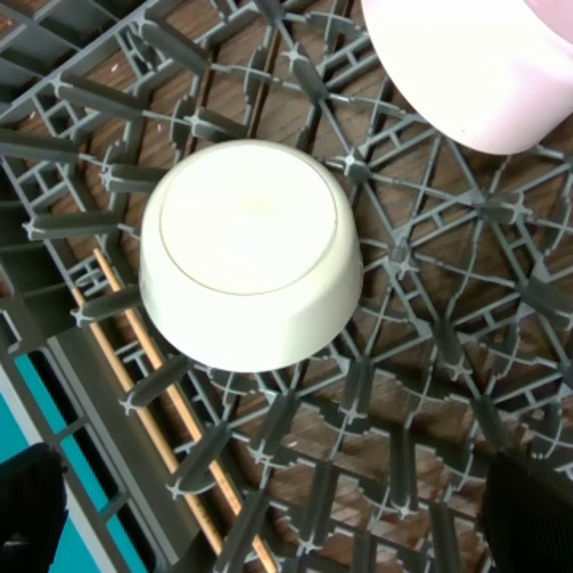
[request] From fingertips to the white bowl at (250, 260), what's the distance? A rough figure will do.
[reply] Distance from the claw tips to the white bowl at (250, 260) is estimated at 14 cm.
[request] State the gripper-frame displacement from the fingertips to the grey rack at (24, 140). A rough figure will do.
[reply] In the end effector's own frame, reaching the grey rack takes a move of 14 cm left, 2 cm up and 23 cm forward.
